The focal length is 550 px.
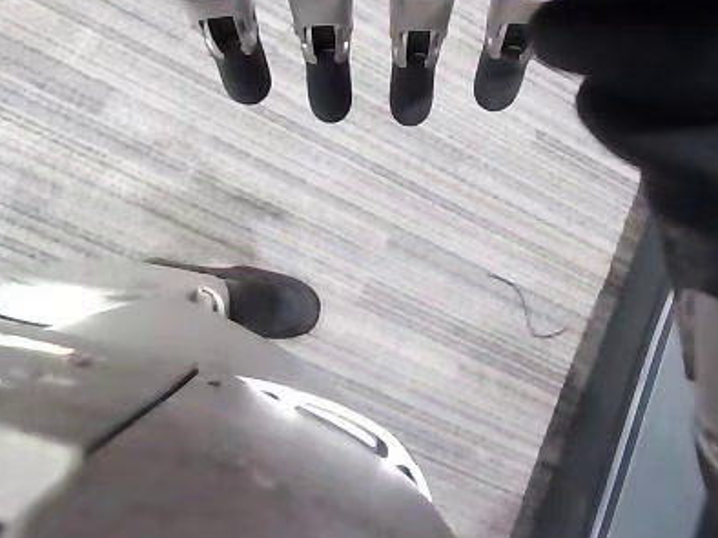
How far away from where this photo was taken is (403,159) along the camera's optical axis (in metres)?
0.606

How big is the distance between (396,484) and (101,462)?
3.02 inches

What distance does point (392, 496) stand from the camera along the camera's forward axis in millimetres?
131

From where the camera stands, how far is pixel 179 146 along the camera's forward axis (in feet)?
1.844

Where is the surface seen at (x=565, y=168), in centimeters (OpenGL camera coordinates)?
(24.6, 11.9, -64.0)

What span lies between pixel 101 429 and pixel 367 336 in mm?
501

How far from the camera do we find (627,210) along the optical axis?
25.70 inches

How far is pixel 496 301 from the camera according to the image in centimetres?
62.2

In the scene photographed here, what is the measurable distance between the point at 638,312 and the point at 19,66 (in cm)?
66.4

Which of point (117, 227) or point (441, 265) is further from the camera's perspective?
point (441, 265)

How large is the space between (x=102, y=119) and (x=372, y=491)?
0.530m

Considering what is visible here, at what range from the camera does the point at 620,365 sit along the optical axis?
0.569 metres

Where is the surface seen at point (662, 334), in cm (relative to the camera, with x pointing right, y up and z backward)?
(29.1, -6.2, -51.9)

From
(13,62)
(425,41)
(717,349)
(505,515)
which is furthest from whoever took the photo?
(505,515)

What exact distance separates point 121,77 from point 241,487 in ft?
1.813

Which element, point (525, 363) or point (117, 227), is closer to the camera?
point (117, 227)

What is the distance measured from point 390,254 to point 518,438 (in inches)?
9.92

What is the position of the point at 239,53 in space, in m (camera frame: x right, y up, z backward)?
(-0.034, 0.061, -0.157)

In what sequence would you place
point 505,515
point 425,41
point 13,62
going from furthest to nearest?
point 505,515 → point 13,62 → point 425,41

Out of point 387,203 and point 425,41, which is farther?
point 387,203

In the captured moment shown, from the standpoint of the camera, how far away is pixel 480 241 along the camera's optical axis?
0.620 m

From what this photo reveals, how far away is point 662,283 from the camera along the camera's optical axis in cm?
54.9

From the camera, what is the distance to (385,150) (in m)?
0.602
